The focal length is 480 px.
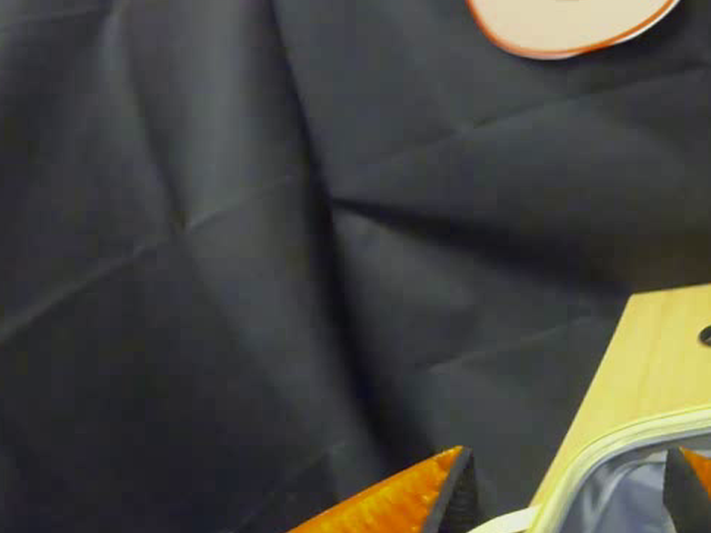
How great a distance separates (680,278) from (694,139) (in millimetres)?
220

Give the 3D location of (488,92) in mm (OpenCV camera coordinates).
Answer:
(150, -245, 529)

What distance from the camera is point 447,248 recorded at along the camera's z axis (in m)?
0.691

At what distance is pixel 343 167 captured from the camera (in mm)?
735

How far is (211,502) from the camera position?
27.93 inches

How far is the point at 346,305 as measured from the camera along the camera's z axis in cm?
79.9

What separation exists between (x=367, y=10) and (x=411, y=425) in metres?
0.786

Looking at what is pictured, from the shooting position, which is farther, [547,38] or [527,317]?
[527,317]

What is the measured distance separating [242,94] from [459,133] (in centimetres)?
34.6

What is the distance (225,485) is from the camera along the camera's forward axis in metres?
0.724

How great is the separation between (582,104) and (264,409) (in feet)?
2.295

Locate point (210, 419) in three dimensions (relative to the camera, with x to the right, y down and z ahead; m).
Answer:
(-0.266, 0.272, 0.725)

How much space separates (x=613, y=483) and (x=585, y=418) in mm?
144

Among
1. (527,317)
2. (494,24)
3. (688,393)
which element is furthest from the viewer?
(527,317)

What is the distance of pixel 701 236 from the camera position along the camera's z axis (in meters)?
0.452

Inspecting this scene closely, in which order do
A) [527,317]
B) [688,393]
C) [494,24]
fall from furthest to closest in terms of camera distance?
[527,317], [494,24], [688,393]

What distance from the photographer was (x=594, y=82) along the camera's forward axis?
1.448 ft

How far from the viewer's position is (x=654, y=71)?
0.389 m

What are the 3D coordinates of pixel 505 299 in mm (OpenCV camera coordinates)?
(222, 57, 673)

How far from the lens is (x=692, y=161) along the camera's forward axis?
41.3 centimetres

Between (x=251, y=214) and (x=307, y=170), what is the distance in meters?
0.120

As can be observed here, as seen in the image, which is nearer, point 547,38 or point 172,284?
point 547,38

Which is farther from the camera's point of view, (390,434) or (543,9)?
(390,434)
